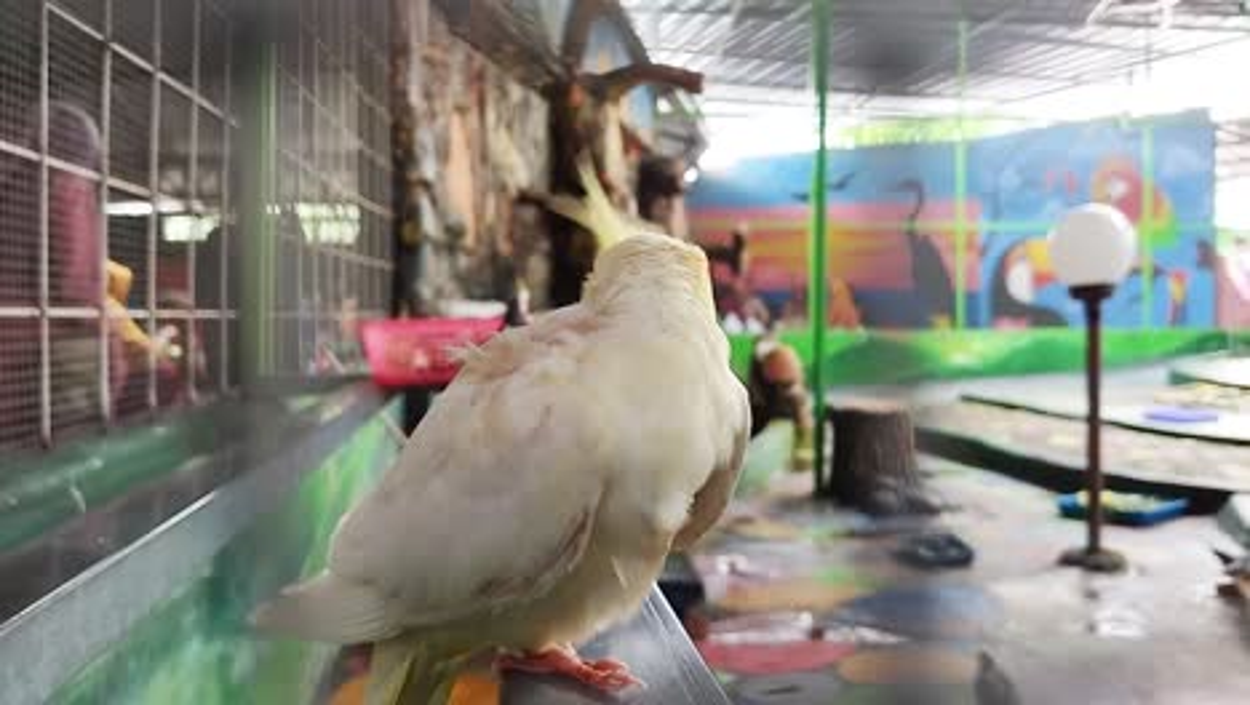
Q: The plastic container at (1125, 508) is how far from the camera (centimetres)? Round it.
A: Roughly 481 centimetres from the viewpoint.
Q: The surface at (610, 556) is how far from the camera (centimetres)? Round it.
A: Roughly 173 centimetres from the viewpoint.
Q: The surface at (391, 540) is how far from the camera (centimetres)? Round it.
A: Roughly 173 centimetres from the viewpoint.
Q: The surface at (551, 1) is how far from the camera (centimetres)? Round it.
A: Roughly 204 centimetres from the viewpoint.
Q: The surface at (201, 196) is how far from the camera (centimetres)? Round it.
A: Roughly 253 centimetres from the viewpoint.
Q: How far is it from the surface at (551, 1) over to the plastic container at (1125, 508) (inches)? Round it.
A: roughly 138 inches
